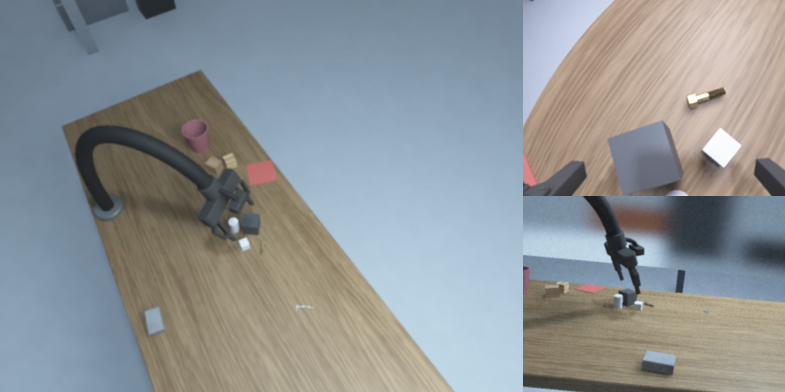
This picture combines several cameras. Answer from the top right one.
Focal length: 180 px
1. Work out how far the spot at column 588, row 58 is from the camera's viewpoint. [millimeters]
I'd say 227 mm.
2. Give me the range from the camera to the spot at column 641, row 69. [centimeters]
The camera is 20.5 cm from the spot at column 641, row 69.
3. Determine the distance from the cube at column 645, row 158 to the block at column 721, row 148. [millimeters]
It's about 64 mm.
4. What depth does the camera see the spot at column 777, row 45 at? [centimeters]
The camera is 18.2 cm from the spot at column 777, row 45.
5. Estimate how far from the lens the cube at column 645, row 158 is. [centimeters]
Roughly 13.0 cm from the viewpoint.
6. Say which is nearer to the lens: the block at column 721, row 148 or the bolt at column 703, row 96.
Closer: the block
